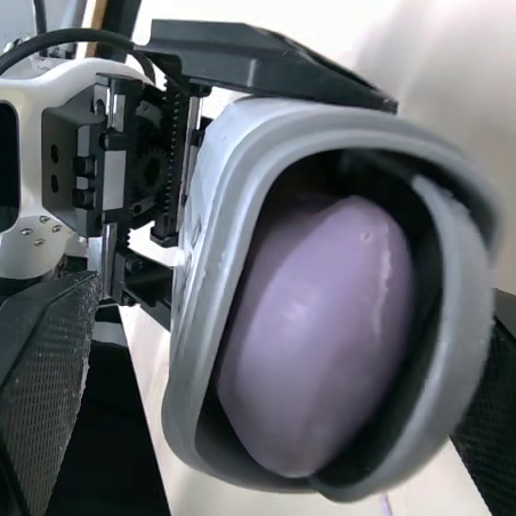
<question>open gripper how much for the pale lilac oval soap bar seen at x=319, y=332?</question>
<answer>About 2.4 centimetres across.</answer>
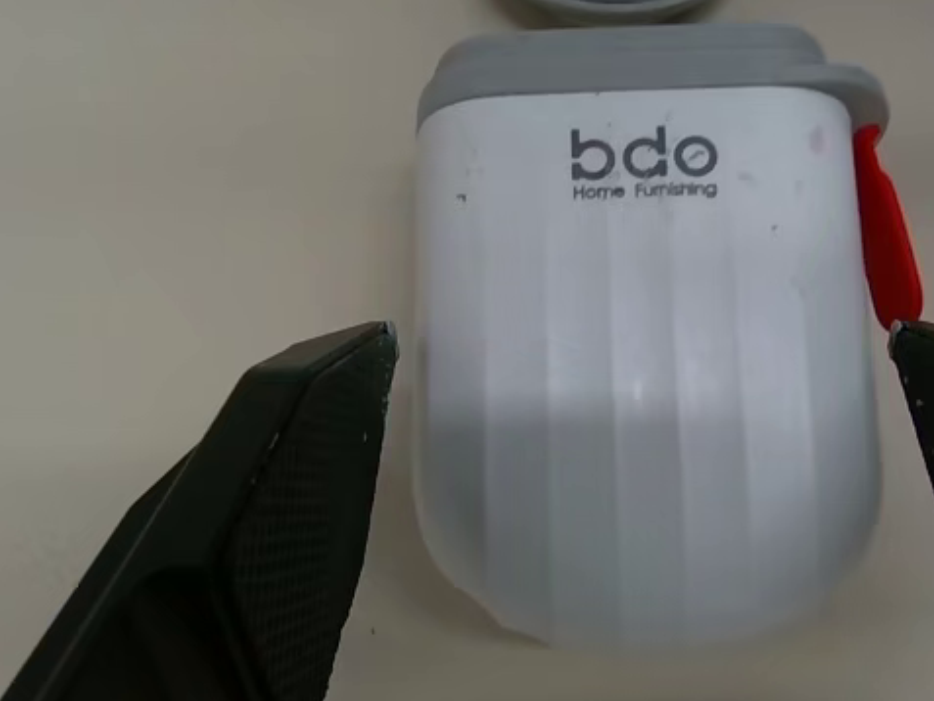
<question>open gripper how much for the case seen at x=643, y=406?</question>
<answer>About 6.0 centimetres across.</answer>
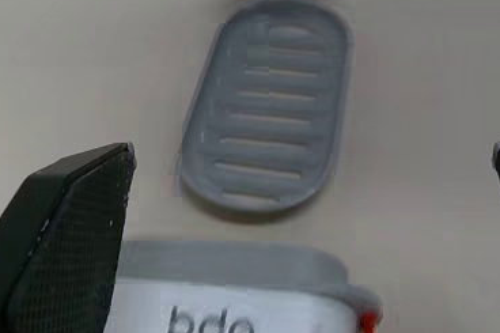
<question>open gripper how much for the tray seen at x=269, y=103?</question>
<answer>About 5.8 centimetres across.</answer>
